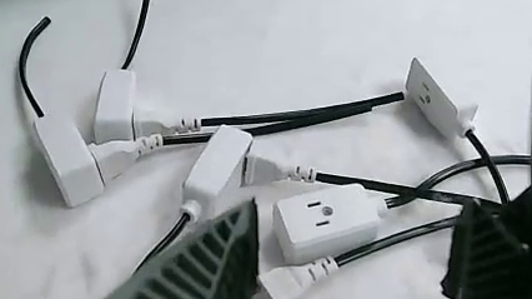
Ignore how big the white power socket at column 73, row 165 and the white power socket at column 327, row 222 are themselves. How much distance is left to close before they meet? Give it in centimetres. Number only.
9

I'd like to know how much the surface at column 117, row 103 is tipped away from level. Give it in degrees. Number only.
6

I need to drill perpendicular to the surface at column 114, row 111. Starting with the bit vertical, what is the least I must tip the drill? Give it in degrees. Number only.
5

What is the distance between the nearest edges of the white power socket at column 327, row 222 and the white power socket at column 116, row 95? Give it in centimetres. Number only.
9

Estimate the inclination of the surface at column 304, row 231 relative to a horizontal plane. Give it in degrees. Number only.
3

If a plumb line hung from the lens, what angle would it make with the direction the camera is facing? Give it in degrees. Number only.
41

